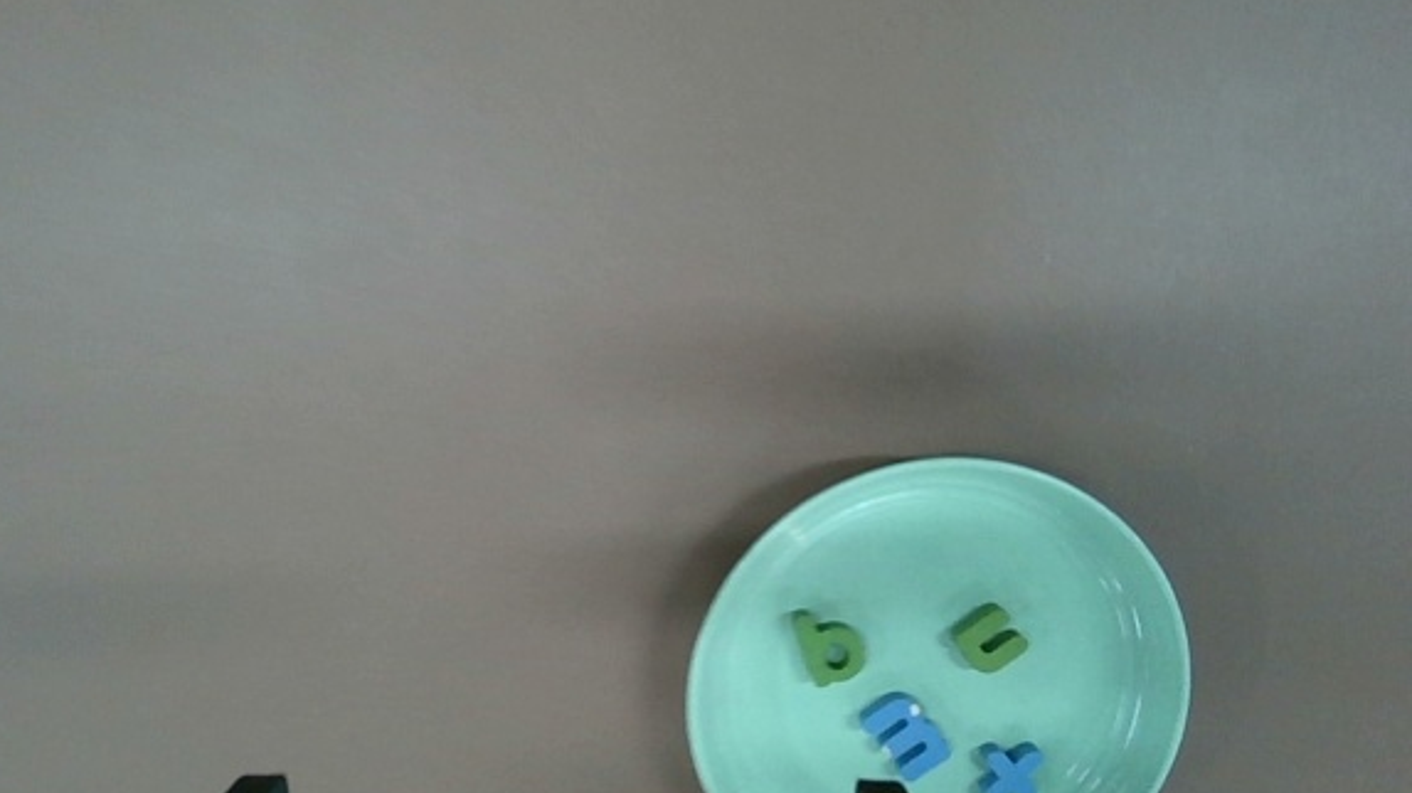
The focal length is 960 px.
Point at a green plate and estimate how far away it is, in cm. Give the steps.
Pixel: (905, 547)
Endpoints: (689, 696), (1188, 664)
Size in the image = sqrt((1188 - 689)**2 + (696 - 664)**2) = 500 px
Actual size ~ 19.9 cm
Distance = focal length * actual size / size in the image = 960 * 19.9 / 500 = 38.2 cm
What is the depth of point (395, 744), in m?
0.415
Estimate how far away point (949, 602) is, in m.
0.397
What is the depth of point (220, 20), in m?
0.357
